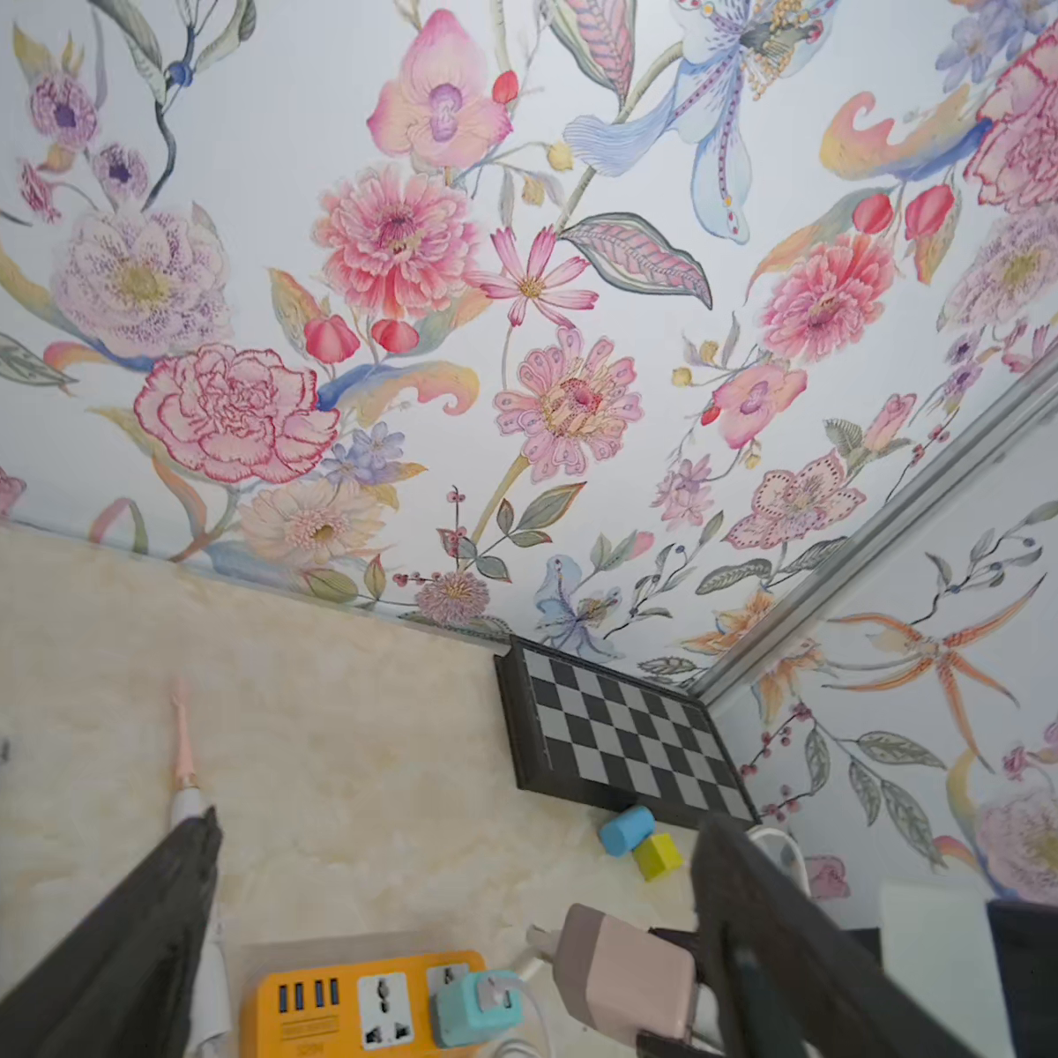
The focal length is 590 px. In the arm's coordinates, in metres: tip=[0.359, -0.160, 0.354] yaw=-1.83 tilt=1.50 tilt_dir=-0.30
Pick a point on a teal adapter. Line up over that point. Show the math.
Teal adapter: at (475, 1009)
Where the gripper would land: below the picture
Gap right in the picture ≈ 0.163 m
Gap up in the picture ≈ 0.098 m
Picture right, in the arm's axes = (cos(yaw), sin(yaw)) = (cos(-1.83), sin(-1.83)) = (-0.256, -0.967)
Picture up, in the arm's axes = (-sin(yaw), cos(yaw)) = (0.967, -0.256)
Move = gap right * picture right + gap up * picture up = 0.163 * (-0.256, -0.967) + 0.098 * (0.967, -0.256) = (0.053, -0.183) m
Goal = tip + move = (0.359, -0.160) + (0.053, -0.183) = (0.412, -0.343) m
Length of the move = sqrt(0.053^2 + (-0.183)^2) = 0.191 m
Already lined up (within 0.02 m)? 0.191 >= 0.02, so no
